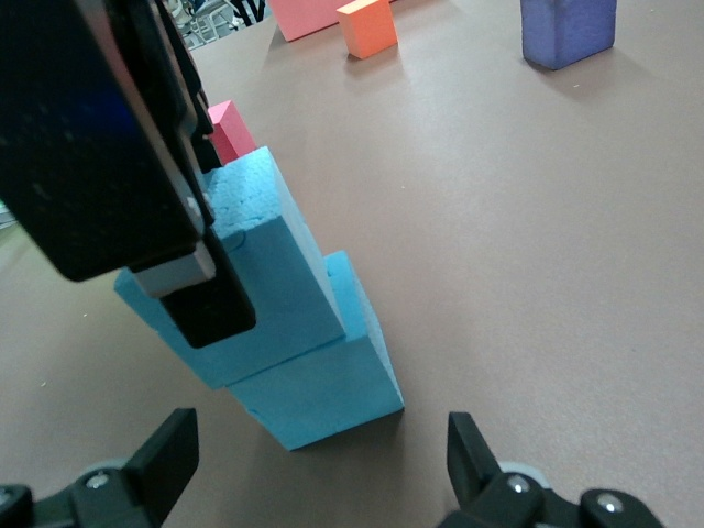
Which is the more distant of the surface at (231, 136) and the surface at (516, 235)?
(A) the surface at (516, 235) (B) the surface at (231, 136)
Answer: (B)
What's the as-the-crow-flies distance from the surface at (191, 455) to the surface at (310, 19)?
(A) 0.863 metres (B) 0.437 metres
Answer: (A)
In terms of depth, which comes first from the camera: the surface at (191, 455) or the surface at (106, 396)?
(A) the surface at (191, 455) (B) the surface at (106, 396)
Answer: (A)
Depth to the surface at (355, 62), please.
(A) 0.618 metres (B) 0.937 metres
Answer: (A)
